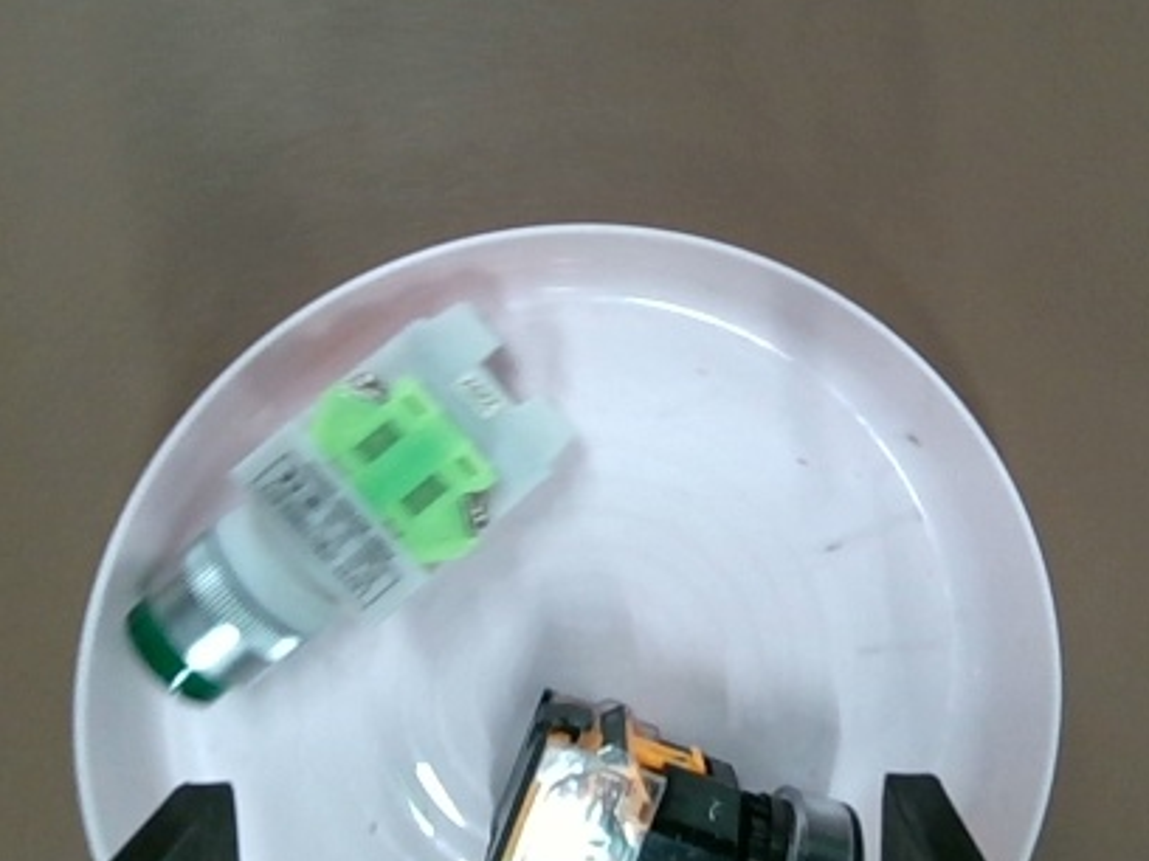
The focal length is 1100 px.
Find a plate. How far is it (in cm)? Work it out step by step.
Location: (778, 550)
Endpoints: (83, 640), (1054, 640)
Span in pixels = 1054 - 83 = 971 px
Physical span: about 18.1 cm
Depth = focal length * physical span / span in pixels = 1100 * 18.1 / 971 = 20.5 cm
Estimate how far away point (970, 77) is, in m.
0.221
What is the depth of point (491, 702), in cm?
21.8
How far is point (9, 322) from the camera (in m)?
0.205
